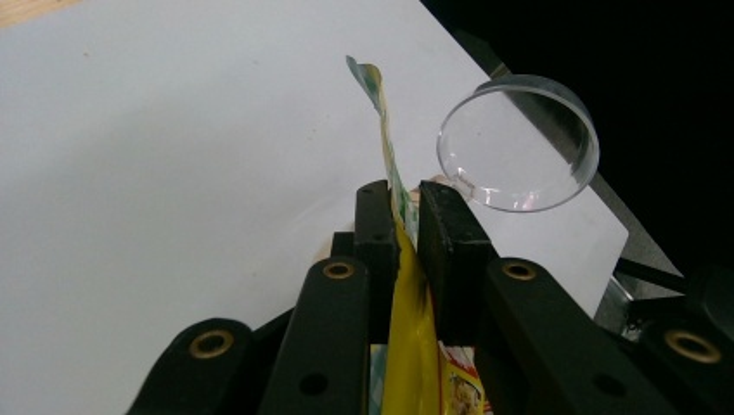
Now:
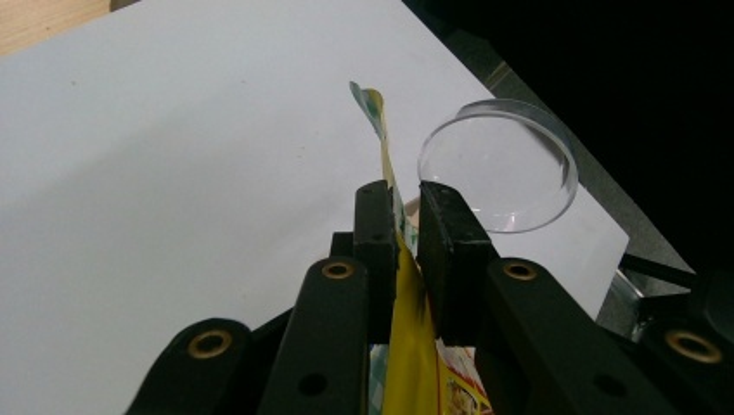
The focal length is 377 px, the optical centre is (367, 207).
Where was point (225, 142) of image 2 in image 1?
[237, 121]
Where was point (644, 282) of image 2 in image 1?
[634, 285]
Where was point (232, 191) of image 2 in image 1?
[243, 169]
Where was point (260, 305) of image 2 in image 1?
[270, 284]
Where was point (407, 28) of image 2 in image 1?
[417, 18]
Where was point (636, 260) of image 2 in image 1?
[627, 263]
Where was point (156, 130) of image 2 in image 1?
[168, 106]
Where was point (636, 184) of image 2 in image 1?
[628, 187]
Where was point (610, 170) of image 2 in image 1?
[603, 173]
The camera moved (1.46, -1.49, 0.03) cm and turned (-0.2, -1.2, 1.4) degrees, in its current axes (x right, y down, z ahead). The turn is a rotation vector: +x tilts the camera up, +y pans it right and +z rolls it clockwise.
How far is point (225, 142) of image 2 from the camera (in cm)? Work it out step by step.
Match in image 1: (237, 121)
Lens distortion: small
With the camera's turn undone = (237, 121) rotated by (0.2, 1.2, -1.4) degrees = (244, 123)
Parallax in x = 244 - 225 = 19 px
Pixels from centre = 244 - 367 = -123 px
Depth = (focal length * move right - pixels from centre * move ahead) / parallax = (377 * 1.46 - (-123) * 0.03) / 19 = (550.42 - (-3.69)) / 19 = 554.11 / 19 = 29.2 cm
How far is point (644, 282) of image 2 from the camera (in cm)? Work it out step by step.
Match in image 1: (634, 285)
Lens distortion: small
With the camera's turn undone = (634, 285) rotated by (0.2, 1.2, -1.4) degrees = (648, 278)
Parallax in x = 648 - 644 = 4 px, too small to triangulate
Depth: about 133.4 cm
